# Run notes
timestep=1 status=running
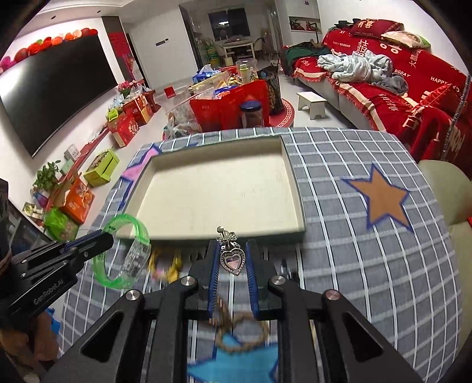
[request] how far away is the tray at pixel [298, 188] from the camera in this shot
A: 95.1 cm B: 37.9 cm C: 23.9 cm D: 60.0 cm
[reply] C
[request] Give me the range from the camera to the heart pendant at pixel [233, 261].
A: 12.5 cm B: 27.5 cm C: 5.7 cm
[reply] A
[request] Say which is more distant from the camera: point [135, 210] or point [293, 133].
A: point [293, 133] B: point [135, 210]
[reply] A
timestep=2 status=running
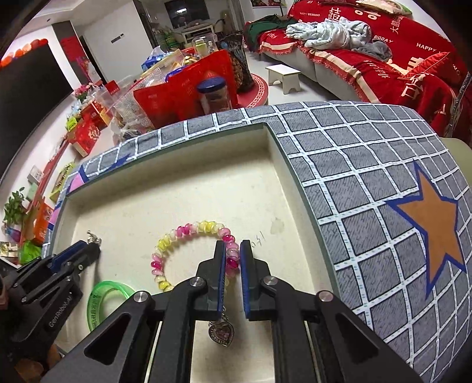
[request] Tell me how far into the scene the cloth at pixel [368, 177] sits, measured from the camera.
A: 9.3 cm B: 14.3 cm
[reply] B
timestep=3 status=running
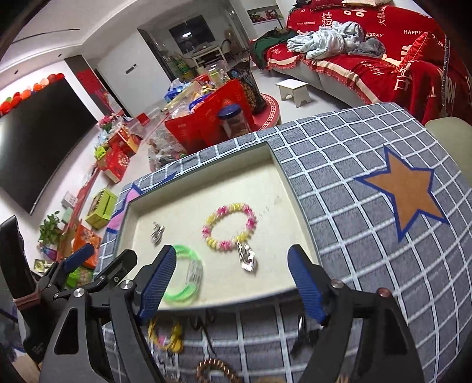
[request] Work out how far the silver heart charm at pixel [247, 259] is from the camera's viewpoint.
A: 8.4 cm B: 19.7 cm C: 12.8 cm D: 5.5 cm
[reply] B
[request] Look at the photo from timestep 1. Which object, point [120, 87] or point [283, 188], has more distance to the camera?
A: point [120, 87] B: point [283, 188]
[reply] A
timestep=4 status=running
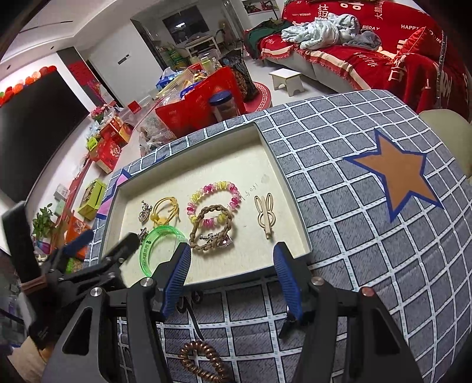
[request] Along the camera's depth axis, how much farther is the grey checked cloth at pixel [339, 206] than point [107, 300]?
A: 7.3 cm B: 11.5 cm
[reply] B
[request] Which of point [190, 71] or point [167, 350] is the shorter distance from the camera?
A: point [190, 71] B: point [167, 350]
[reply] B
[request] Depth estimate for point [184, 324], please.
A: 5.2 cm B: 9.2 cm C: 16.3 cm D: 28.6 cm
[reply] C
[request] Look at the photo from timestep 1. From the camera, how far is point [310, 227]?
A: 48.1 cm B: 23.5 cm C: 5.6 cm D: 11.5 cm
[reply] B
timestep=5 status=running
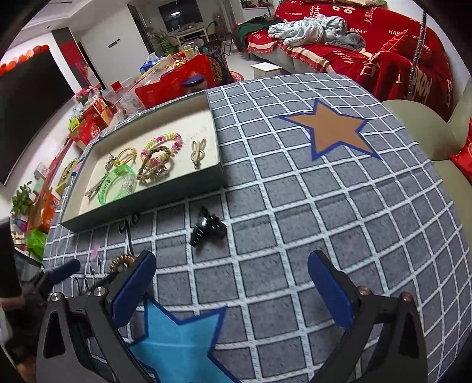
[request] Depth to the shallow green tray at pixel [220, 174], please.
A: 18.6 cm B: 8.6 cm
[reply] A
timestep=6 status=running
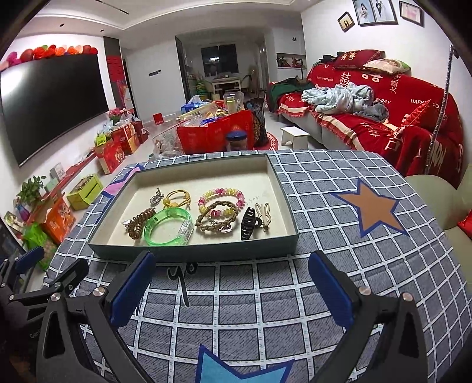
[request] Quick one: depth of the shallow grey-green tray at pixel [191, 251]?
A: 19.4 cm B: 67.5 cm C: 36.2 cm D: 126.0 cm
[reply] A
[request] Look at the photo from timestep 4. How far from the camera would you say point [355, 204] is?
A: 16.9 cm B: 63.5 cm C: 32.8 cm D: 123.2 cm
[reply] A
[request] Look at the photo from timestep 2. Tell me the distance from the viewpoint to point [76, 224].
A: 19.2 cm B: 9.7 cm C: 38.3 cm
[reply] A
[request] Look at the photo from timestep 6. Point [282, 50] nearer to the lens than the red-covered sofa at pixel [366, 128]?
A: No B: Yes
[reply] A
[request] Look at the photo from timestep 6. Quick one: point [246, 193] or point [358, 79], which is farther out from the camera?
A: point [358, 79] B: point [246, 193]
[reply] A
